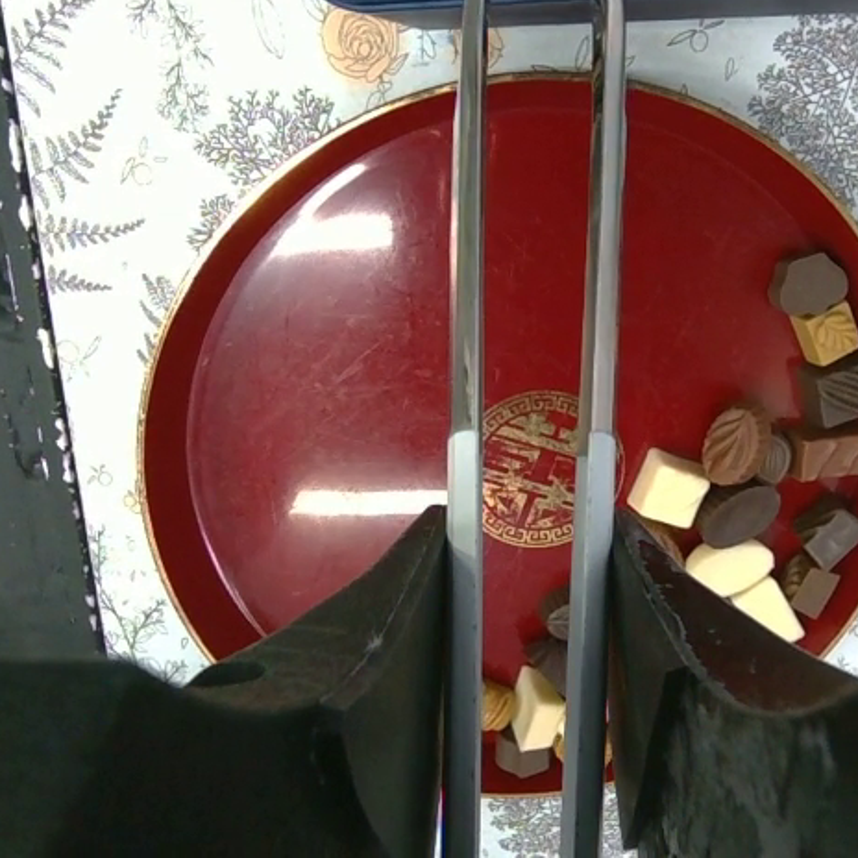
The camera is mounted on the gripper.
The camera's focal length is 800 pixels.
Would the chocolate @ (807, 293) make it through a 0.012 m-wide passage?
No
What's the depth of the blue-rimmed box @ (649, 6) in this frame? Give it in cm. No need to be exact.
Around 26 cm
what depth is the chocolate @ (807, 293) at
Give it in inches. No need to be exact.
Around 12 in
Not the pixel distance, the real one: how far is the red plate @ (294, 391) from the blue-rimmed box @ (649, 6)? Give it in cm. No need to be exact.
Around 19 cm
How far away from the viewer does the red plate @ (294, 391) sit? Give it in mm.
Around 309 mm
